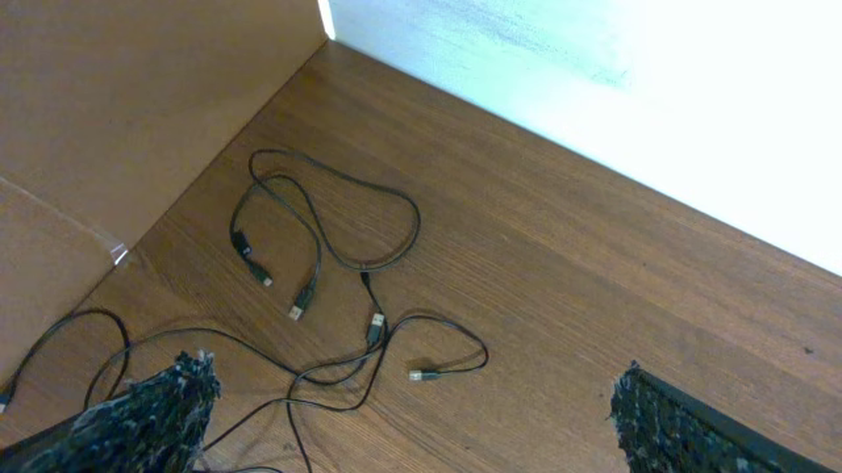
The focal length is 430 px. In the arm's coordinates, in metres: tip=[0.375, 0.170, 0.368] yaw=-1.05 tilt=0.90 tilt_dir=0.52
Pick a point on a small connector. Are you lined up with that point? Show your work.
Small connector: at (419, 375)
Going straight down, the gripper lands at: (417, 426)
Error right in the picture ≈ 0.001 m
Error up in the picture ≈ 0.050 m
Picture right, in the arm's axes = (cos(yaw), sin(yaw)) = (cos(-1.05), sin(-1.05)) = (0.498, -0.867)
Picture up, in the arm's axes = (-sin(yaw), cos(yaw)) = (0.867, 0.498)
Move = error right * picture right + error up * picture up = 0.001 * (0.498, -0.867) + 0.050 * (0.867, 0.498) = (0.044, 0.024) m
Goal = tip + move = (0.375, 0.170) + (0.044, 0.024) = (0.419, 0.194) m
Distance to move = sqrt(0.044^2 + 0.024^2) = 0.050 m
Lined up (within 0.02 m)? 0.050 >= 0.02, so no
